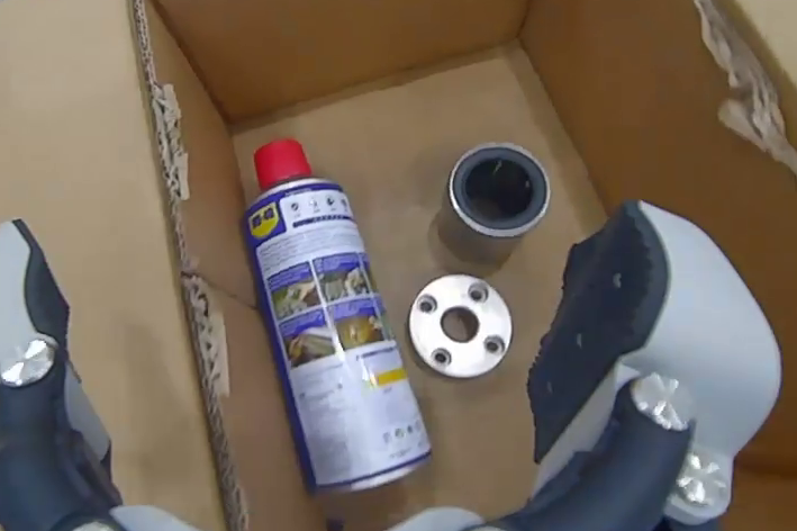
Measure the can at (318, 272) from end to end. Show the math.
True span ≈ 19.2 cm
Opposite edges: (285, 140), (373, 488)
Span in pixels = sqrt((373 - 285)^2 + (488 - 140)^2) = 359 px
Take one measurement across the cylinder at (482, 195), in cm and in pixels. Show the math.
True span ≈ 4.9 cm
Opposite edges: (452, 169), (524, 233)
Span in pixels = sqrt((524 - 452)^2 + (233 - 169)^2) = 96 px
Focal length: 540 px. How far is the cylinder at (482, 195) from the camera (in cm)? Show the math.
Depth = focal length * true span / span in pixels = 540 * 4.9 / 96 = 27.6 cm
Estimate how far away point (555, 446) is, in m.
0.080
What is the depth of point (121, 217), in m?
0.202
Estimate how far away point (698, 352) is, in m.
0.070
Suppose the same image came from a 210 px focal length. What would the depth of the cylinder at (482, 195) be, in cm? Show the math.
Depth = focal length * true span / span in pixels = 210 * 4.9 / 96 = 10.7 cm
